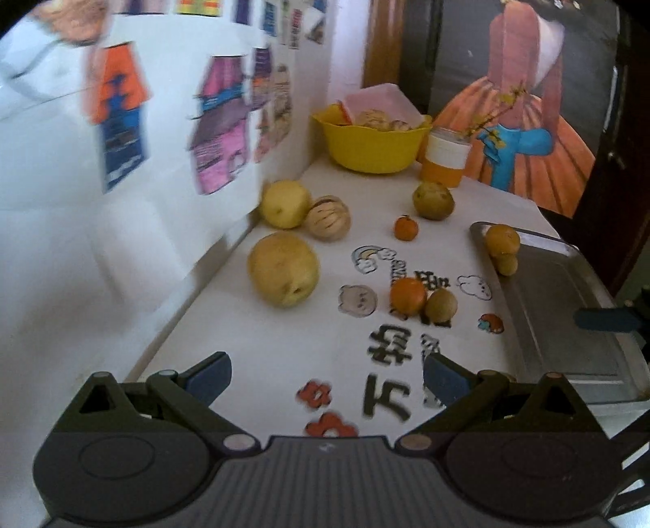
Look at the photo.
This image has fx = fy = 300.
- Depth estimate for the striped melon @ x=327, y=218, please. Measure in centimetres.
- From where the picture was taken, the striped melon @ x=327, y=218 is about 29.8 centimetres away.
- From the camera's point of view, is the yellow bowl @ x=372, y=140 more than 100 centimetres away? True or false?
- False
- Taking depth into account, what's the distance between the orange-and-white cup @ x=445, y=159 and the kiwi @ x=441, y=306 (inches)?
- A straight line from the orange-and-white cup @ x=445, y=159 to the kiwi @ x=441, y=306 would be 13.6 inches long.
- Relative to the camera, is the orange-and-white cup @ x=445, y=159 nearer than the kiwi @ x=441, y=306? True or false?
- False
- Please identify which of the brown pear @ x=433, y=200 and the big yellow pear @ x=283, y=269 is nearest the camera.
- When the brown pear @ x=433, y=200 and the big yellow pear @ x=283, y=269 are compared by distance to the camera, the closer is the big yellow pear.
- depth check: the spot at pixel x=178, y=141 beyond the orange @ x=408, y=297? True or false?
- False
